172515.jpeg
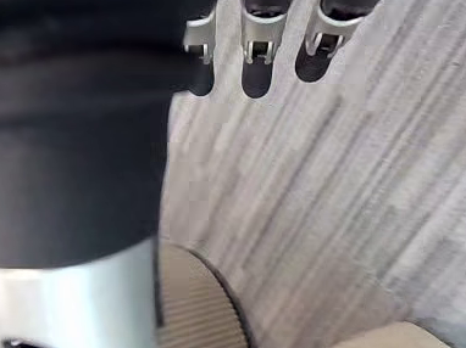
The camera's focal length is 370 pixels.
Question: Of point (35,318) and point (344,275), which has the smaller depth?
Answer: That would be point (35,318).

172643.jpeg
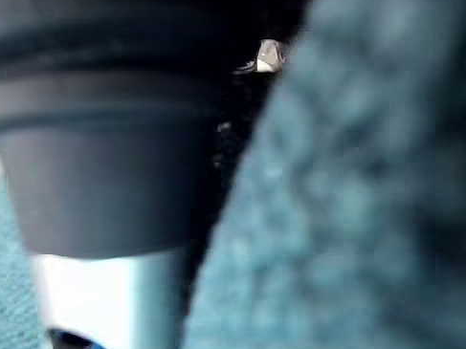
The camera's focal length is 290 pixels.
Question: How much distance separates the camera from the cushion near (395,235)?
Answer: Around 4.7 cm.

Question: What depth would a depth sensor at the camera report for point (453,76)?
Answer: About 4.6 cm from the camera.

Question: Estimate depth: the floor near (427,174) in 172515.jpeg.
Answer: It's about 58.7 cm away.

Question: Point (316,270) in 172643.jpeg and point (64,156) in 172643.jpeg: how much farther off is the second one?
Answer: Close to 2.6 cm.

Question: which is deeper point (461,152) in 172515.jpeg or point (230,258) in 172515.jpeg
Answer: Point (230,258) in 172515.jpeg is more distant.

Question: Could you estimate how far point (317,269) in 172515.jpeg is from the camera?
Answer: About 69.1 cm.

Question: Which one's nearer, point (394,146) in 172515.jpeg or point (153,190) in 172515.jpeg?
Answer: Point (153,190) in 172515.jpeg, I think.

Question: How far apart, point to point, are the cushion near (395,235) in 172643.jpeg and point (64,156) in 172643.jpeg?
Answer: The distance is about 8.3 cm.

